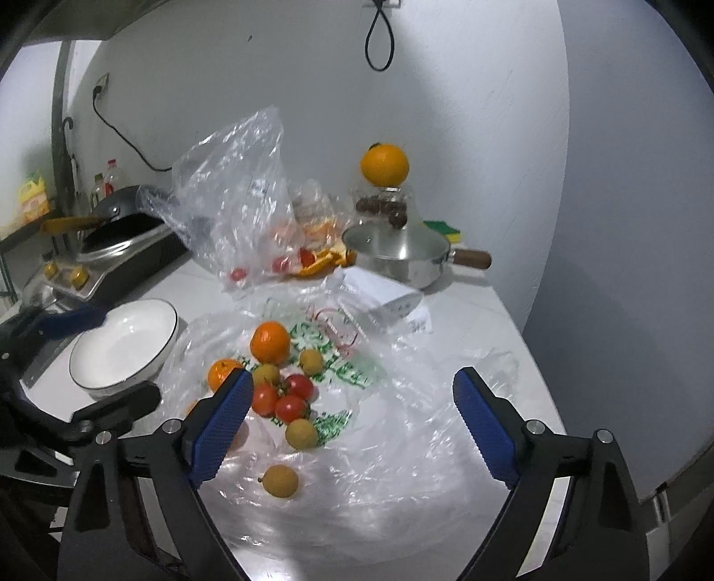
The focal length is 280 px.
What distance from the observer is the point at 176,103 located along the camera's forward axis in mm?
527

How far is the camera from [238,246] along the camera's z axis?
0.39m

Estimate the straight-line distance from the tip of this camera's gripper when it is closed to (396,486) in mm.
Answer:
115

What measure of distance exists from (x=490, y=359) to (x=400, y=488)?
13.7 cm

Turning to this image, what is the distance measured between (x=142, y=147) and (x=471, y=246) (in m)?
1.05

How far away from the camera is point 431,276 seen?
0.38m

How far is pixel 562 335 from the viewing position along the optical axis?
446 millimetres

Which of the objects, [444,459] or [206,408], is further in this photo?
[444,459]

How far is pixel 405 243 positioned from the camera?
1.330 feet

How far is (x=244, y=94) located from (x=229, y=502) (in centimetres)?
77.8

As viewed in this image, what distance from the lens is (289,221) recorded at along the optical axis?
0.41 meters

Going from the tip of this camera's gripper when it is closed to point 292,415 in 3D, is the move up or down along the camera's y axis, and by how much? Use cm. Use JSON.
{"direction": "down", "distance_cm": 6.2}

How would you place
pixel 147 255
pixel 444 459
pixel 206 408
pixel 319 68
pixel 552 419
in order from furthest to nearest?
pixel 319 68
pixel 147 255
pixel 552 419
pixel 444 459
pixel 206 408

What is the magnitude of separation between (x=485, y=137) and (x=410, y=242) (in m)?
0.39

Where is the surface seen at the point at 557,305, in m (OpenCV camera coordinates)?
(0.455, 0.030, 0.490)

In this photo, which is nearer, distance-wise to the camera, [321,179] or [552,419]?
[552,419]

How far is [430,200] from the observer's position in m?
0.62

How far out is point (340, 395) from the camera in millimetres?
243

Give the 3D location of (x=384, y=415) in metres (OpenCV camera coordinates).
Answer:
(0.028, 0.107, 0.221)

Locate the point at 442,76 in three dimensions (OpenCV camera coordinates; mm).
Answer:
(205, -496, 465)

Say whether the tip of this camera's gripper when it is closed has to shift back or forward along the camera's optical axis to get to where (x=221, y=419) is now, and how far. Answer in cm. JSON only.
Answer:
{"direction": "back", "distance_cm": 5.2}

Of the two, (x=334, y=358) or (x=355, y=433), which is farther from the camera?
(x=334, y=358)

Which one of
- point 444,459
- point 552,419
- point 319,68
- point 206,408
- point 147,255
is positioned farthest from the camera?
point 319,68

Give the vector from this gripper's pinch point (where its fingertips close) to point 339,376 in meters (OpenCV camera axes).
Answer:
(-0.014, 0.047, 0.132)

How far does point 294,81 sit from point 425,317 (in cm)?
60.9

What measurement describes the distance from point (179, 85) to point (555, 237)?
43.70 inches

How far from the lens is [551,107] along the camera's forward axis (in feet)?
1.44
